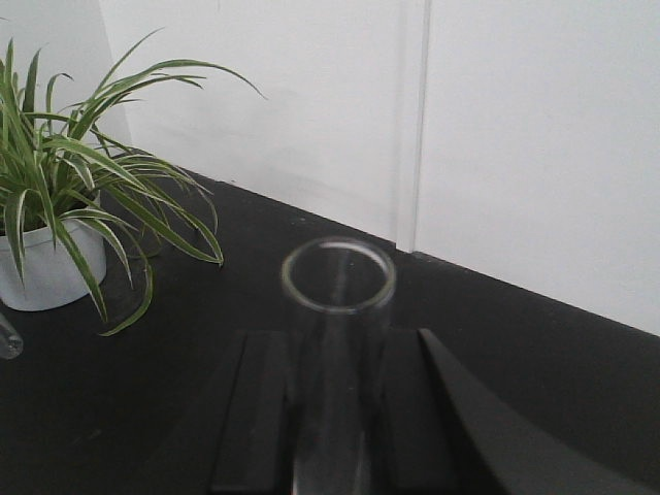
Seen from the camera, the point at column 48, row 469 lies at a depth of 19 in.
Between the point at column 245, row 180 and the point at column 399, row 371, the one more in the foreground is the point at column 399, row 371.
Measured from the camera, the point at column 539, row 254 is 27 in away.
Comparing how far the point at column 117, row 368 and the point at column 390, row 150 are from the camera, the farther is the point at column 390, row 150.
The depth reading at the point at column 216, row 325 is 26 in.
